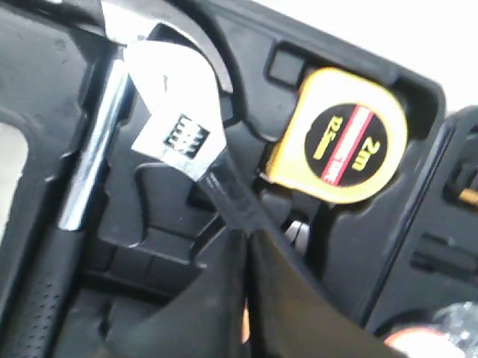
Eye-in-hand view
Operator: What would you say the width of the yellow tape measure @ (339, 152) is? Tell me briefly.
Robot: 6.0 cm, roughly.
